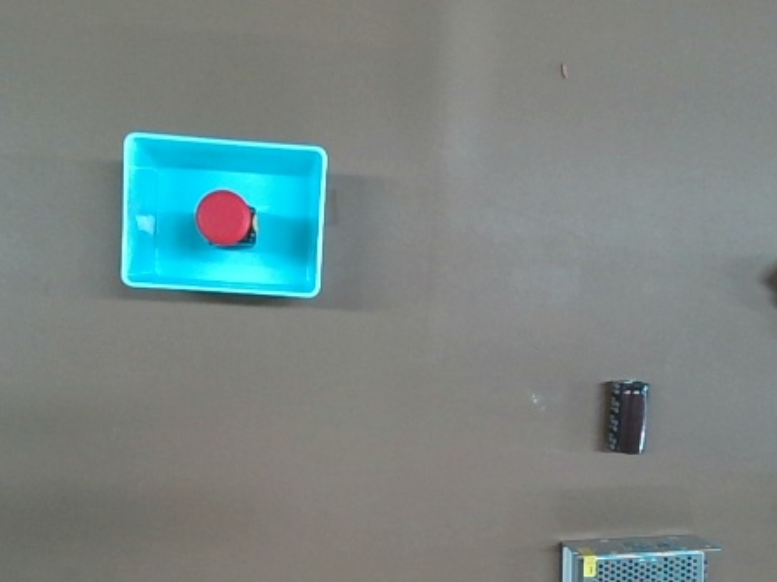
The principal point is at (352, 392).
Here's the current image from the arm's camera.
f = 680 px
position of the red button wrt camera, x forward, y right, z down, units mm?

(477, -92, -123)

